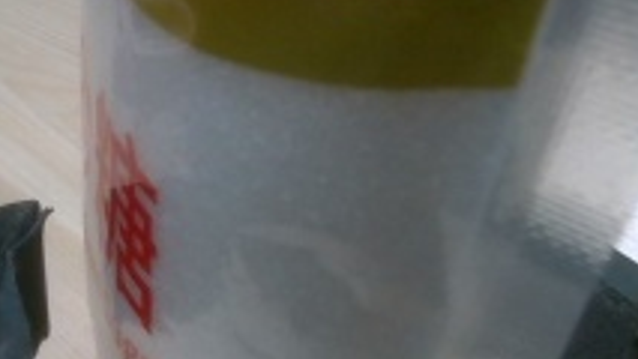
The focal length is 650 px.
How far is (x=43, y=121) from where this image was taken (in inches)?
12.08

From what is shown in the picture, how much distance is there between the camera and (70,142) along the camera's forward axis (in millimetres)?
293

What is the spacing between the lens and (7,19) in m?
0.422

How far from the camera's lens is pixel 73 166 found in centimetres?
27.5

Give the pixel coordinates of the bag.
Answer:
[316,210]

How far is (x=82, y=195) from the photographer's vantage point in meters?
0.257

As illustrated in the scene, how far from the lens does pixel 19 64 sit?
1.184 ft

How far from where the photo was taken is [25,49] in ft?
1.252

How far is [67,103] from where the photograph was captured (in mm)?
326
